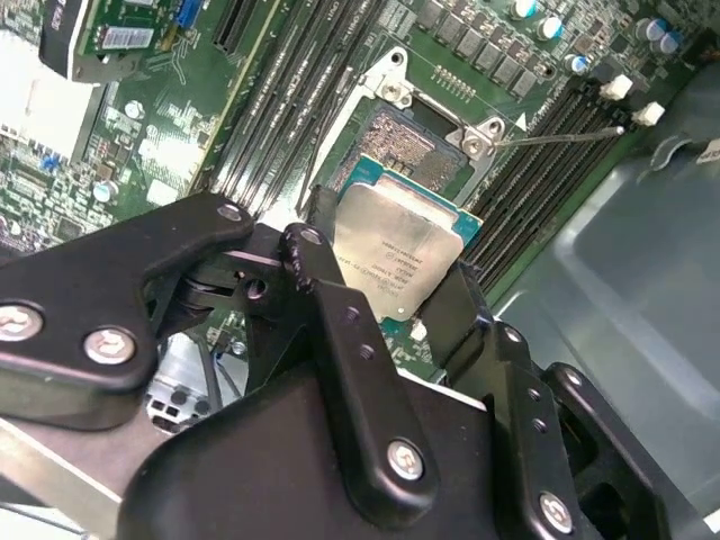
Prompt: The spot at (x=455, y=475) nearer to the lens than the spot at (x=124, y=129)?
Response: Yep

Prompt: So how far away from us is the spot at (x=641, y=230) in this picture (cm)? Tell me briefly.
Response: 19.3 cm, roughly.

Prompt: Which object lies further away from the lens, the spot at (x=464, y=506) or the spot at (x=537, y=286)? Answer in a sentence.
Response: That's the spot at (x=537, y=286).

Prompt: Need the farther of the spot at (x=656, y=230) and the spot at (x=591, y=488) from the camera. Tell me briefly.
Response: The spot at (x=656, y=230), by depth.

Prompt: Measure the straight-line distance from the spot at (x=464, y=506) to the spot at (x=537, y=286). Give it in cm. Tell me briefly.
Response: 18.5 cm

